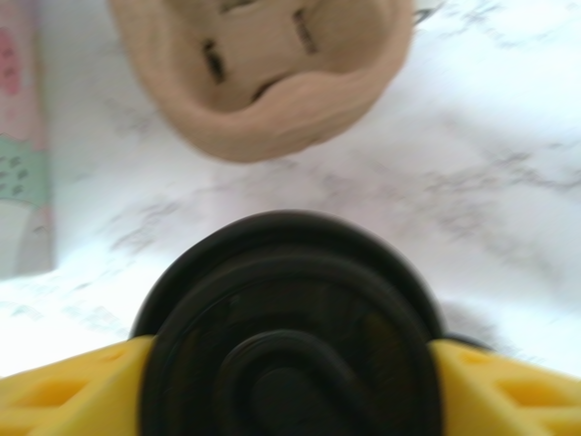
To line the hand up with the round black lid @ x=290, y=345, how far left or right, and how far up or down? The gripper is lined up with the round black lid @ x=290, y=345 once it moves 0.0 centimeters left and 1.2 centimeters up.
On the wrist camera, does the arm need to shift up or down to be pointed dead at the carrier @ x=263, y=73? To face the carrier @ x=263, y=73 head-on, the arm should shift in its camera frame up.
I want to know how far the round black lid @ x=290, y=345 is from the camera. Judging by eye, the round black lid @ x=290, y=345 is 8.0 centimeters from the camera.
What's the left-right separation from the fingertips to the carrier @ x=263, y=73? I need to move sideways to line up with the carrier @ x=263, y=73, and the move is 1.4 centimeters left.
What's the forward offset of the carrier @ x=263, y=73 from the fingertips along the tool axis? Along the gripper's pointing direction, the carrier @ x=263, y=73 lies ahead of the fingertips by 11.3 centimeters.
